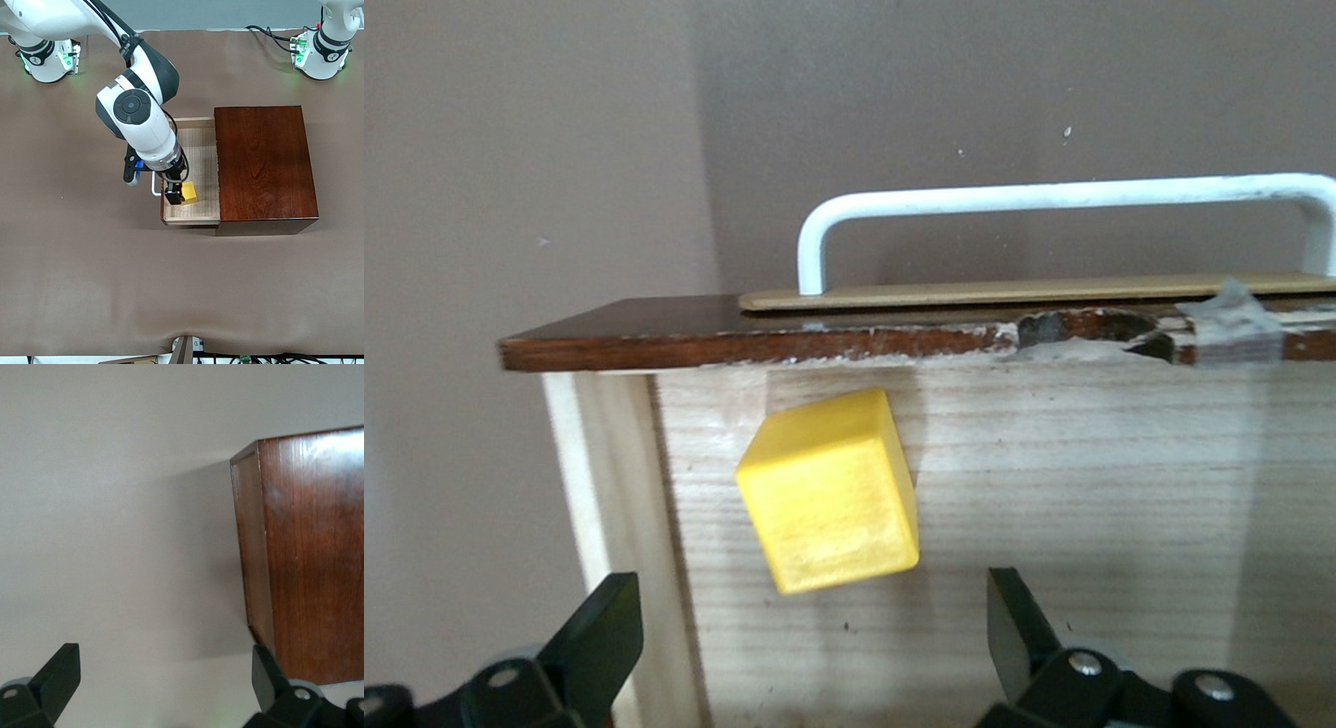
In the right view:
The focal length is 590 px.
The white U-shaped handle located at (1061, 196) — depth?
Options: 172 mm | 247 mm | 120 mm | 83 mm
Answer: 172 mm
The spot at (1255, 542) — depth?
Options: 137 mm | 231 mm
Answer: 231 mm
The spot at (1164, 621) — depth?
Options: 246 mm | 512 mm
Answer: 246 mm
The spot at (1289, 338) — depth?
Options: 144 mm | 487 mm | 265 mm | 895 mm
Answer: 144 mm
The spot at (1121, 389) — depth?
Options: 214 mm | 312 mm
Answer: 214 mm
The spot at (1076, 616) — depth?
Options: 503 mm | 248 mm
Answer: 248 mm
